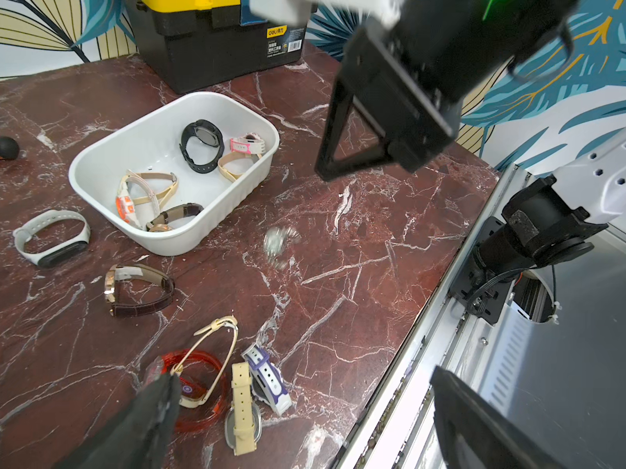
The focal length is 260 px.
What's the distance from the claw tips to the purple-and-white watch at (264, 372)?
~0.174m.

left/right distance from the fingertips to the storage box at (142, 147)
0.228m to the left.

At what distance from the camera does the storage box at (142, 147) appear?
~0.369m.

